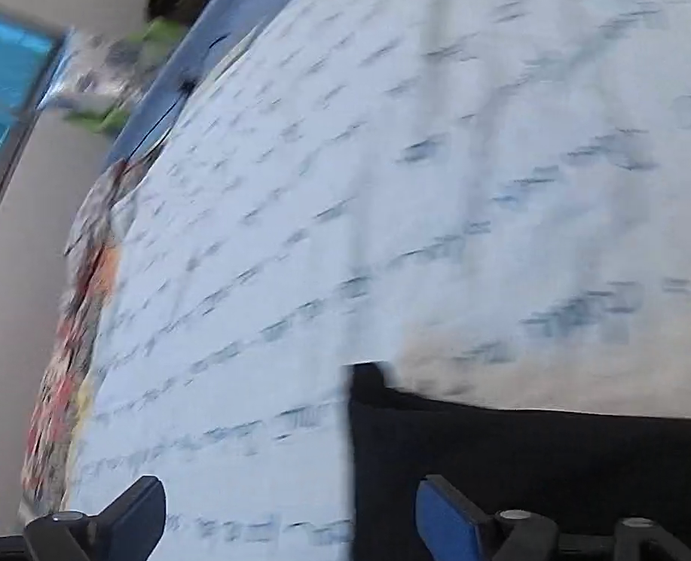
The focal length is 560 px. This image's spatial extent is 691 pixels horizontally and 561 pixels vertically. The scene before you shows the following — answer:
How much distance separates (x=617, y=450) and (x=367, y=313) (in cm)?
18.3

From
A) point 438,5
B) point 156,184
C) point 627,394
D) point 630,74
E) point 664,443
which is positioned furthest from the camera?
point 156,184

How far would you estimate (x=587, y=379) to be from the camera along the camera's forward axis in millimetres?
190

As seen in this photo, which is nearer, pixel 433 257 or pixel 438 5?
pixel 433 257

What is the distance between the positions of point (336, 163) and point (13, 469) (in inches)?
83.10

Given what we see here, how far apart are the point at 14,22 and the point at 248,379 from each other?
2.868 metres

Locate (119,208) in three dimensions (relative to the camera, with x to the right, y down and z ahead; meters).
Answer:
(-0.417, -0.144, 0.989)

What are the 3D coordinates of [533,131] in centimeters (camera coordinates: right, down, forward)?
(9.1, -7.4, 25.8)

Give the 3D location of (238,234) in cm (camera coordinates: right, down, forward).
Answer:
(-9.8, -4.3, 51.5)

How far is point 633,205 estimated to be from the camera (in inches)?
7.87

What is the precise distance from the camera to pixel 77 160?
2.346 m

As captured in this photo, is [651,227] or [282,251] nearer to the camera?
[651,227]

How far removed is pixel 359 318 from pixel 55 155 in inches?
96.28

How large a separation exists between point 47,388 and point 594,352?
155.9cm

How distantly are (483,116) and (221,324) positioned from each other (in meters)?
0.288

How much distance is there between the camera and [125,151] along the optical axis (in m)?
1.653

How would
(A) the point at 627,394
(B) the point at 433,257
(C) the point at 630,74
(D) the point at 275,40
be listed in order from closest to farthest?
1. (A) the point at 627,394
2. (C) the point at 630,74
3. (B) the point at 433,257
4. (D) the point at 275,40

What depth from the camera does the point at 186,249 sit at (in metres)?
0.637

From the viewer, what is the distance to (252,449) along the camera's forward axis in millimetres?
364

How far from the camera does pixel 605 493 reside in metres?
0.144

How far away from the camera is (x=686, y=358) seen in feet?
0.529

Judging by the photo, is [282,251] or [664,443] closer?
[664,443]

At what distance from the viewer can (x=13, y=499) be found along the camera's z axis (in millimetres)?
1824
